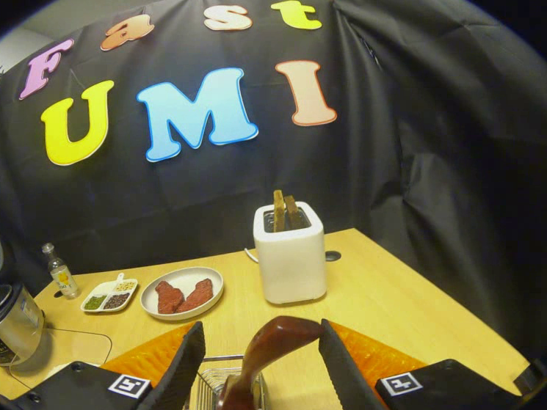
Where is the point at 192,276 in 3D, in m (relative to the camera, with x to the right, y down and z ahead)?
(-0.206, 0.204, 0.537)

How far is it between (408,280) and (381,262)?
0.095m

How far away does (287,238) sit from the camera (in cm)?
34.9

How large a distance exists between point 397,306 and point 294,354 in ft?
0.640

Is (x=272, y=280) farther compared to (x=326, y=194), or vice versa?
(x=326, y=194)

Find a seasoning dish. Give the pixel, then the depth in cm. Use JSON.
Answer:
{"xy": [106, 298], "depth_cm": 44.8}

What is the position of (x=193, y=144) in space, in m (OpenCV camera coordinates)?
(-0.247, -0.220, 0.681)

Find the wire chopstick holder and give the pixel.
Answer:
(208,399)

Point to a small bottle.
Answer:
(59,273)

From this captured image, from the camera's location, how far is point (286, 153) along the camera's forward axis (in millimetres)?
740

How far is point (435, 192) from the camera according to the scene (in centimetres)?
60.1

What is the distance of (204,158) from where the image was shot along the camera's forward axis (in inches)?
27.40

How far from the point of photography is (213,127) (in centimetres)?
68.2

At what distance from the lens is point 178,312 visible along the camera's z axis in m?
0.386

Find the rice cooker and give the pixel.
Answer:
(2, 326)

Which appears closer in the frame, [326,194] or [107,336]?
[107,336]

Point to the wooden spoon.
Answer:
(266, 347)

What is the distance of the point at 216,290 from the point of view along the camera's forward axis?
46.1cm

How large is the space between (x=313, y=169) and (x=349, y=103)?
32.7 cm

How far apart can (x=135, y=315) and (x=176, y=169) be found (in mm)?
496

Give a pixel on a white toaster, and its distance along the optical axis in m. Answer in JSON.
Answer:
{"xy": [290, 259], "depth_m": 0.358}

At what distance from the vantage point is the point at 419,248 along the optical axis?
0.645m

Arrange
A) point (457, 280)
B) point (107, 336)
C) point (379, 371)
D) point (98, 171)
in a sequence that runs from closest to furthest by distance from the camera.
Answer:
point (379, 371) → point (107, 336) → point (457, 280) → point (98, 171)
